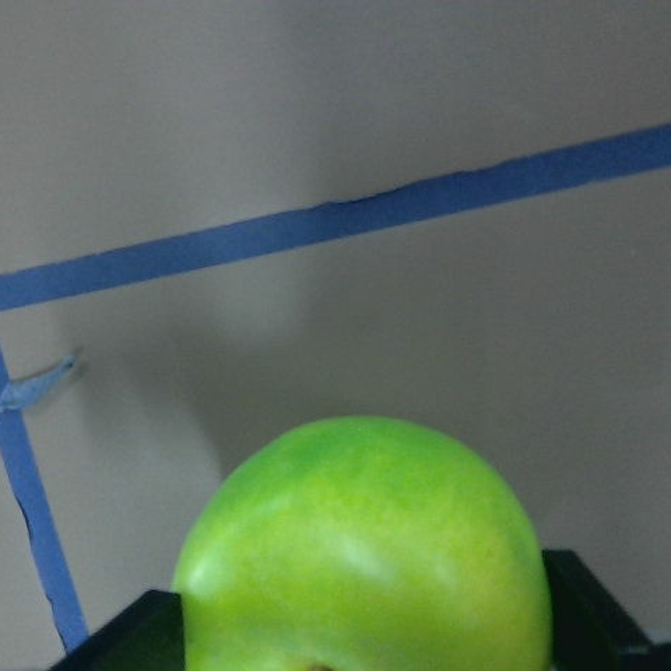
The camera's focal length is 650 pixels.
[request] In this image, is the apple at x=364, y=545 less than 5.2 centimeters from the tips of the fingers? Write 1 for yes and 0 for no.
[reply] 1
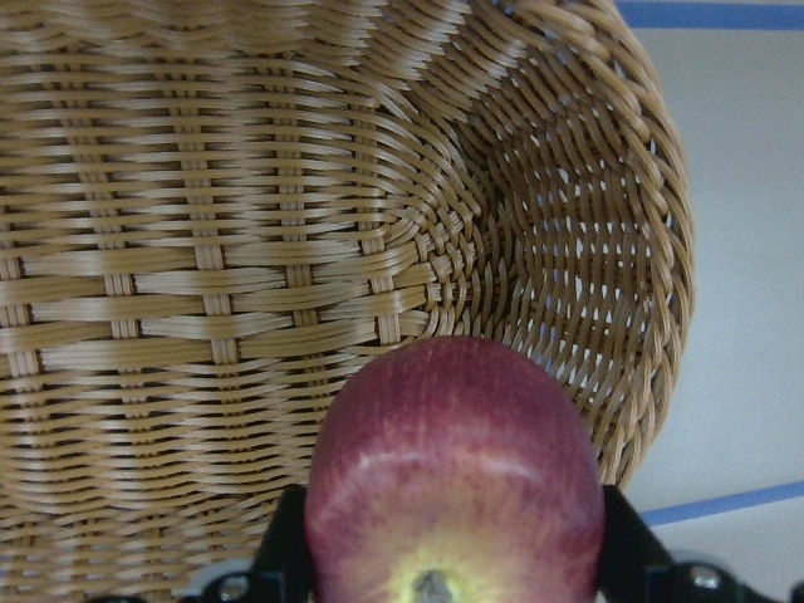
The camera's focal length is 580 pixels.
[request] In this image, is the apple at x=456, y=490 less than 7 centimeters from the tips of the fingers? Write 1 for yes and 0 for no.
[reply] 1
